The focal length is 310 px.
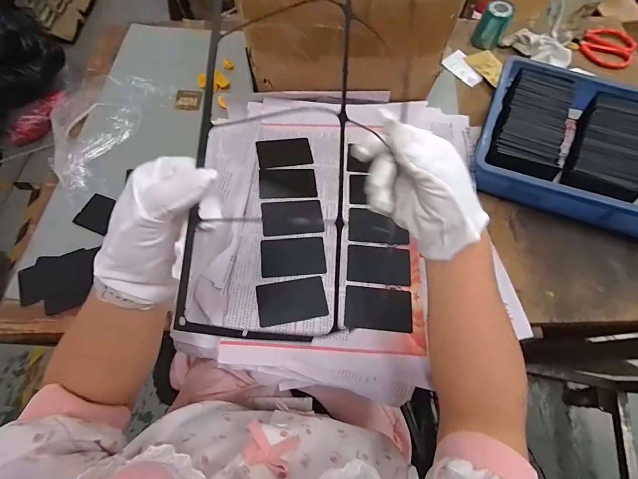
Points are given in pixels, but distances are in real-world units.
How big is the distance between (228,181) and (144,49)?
1.127ft

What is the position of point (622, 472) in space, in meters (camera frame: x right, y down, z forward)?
(0.811, 0.624, 0.834)

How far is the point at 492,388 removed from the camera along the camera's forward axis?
28.0 centimetres

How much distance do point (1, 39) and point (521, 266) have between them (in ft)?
5.587

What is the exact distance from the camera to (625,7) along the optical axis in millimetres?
905

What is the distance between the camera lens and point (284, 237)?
0.431m

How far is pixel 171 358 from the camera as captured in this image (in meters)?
0.682

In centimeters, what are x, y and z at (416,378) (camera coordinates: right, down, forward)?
(11.3, 16.1, 36.0)

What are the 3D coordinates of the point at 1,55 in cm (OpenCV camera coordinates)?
(-112.5, -65.3, 110.4)

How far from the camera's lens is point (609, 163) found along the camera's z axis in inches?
17.36

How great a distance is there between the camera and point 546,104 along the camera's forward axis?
1.597ft

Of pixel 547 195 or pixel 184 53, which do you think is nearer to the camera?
pixel 547 195

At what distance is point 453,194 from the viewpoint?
9.83 inches

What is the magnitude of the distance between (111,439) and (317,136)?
448mm

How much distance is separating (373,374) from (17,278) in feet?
1.525

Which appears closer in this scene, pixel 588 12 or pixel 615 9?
pixel 588 12

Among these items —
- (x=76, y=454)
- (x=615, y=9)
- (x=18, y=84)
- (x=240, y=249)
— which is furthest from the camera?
(x=18, y=84)

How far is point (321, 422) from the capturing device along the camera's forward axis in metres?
0.307

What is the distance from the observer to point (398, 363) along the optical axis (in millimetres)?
367

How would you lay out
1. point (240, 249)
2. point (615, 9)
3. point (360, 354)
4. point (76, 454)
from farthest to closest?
1. point (615, 9)
2. point (240, 249)
3. point (360, 354)
4. point (76, 454)

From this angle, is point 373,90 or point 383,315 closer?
point 383,315

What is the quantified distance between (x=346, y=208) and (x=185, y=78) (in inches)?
16.64

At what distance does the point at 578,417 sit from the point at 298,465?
1.131 m
